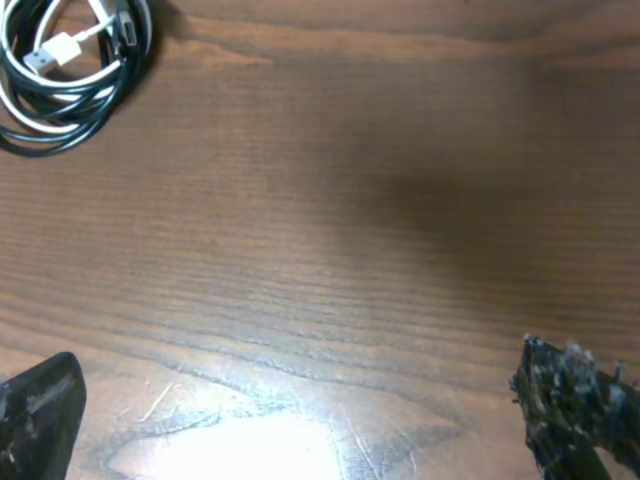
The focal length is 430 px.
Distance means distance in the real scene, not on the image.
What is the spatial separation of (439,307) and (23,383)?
180 mm

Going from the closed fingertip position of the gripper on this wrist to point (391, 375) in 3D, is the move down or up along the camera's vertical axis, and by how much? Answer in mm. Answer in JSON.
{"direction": "down", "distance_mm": 32}

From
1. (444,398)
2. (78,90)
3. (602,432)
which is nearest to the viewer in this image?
(602,432)

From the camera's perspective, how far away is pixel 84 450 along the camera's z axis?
0.735 ft

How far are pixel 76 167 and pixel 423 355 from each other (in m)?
0.22

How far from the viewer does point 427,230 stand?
8.72 inches

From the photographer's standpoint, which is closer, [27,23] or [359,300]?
[359,300]

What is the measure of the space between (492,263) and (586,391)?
0.14m

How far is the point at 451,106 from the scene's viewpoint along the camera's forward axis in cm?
22.8

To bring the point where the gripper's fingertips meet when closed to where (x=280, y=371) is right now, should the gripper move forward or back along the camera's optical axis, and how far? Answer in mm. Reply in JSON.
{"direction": "forward", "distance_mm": 125}

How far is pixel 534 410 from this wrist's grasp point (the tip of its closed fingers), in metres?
0.05

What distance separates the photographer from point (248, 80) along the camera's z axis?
0.24 m

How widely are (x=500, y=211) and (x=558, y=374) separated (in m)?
0.15

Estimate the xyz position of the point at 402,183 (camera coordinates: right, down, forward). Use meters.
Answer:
(0.042, -0.029, 0.226)

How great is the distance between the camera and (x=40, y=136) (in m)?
0.24

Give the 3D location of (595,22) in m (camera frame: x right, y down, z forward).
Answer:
(0.138, -0.110, 0.226)

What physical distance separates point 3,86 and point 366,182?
22.0 cm

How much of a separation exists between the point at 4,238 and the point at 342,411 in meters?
0.22

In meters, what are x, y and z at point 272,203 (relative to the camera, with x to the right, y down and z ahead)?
(-0.026, -0.020, 0.231)

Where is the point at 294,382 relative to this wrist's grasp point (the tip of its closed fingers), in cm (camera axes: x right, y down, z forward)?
(-0.6, 3.7, 12.3)

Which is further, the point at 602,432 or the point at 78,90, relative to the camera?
the point at 78,90

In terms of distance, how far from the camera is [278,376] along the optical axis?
21.9 cm

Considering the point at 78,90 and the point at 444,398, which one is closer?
the point at 444,398

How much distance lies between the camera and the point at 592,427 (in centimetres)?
7.5

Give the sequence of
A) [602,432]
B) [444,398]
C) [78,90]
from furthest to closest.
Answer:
[78,90] > [444,398] > [602,432]

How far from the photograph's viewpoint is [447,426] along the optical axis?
0.683 feet

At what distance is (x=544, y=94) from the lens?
0.22 metres
